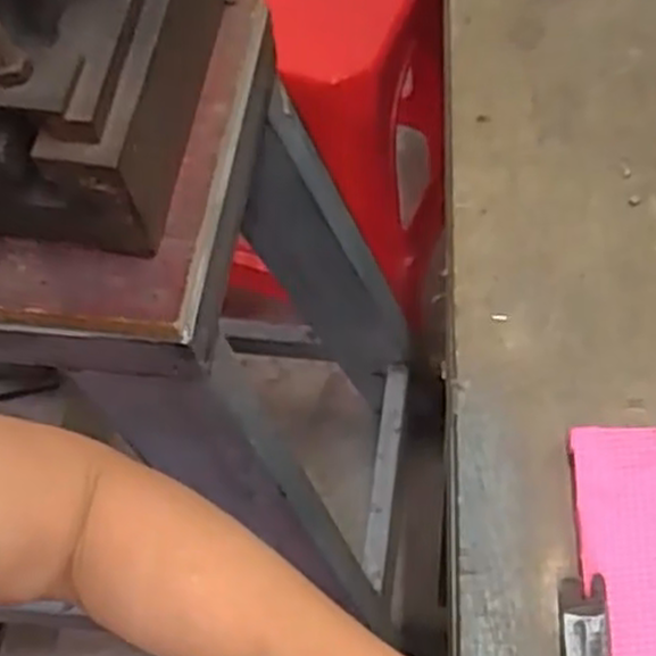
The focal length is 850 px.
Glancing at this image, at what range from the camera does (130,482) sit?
0.385m

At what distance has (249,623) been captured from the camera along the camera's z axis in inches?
13.04

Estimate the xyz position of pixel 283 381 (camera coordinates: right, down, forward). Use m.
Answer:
(-0.061, 0.083, 1.248)

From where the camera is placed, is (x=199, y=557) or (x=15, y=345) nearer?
(x=199, y=557)

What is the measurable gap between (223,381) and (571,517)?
29.5 centimetres

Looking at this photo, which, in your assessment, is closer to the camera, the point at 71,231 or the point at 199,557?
the point at 199,557

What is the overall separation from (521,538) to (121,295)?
288mm

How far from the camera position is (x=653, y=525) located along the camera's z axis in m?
0.380

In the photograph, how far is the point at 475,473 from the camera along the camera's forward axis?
42.0cm

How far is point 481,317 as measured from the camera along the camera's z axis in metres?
0.472

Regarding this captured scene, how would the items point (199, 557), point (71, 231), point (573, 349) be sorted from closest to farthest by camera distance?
point (199, 557) < point (573, 349) < point (71, 231)

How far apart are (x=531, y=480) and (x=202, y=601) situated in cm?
17.6

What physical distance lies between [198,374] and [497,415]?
0.735ft

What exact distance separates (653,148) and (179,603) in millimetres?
388

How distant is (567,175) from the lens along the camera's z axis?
0.525 metres

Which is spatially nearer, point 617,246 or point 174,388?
point 617,246

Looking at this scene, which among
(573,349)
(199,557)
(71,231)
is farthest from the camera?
(71,231)

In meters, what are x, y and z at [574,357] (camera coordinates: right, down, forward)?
(0.134, 0.017, 0.454)

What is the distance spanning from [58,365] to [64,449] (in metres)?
0.225

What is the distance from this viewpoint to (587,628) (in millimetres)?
355

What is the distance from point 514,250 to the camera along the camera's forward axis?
0.499 meters

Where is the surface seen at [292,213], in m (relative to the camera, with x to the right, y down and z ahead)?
(-0.030, -0.103, 0.863)

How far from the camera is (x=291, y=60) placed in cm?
96.7
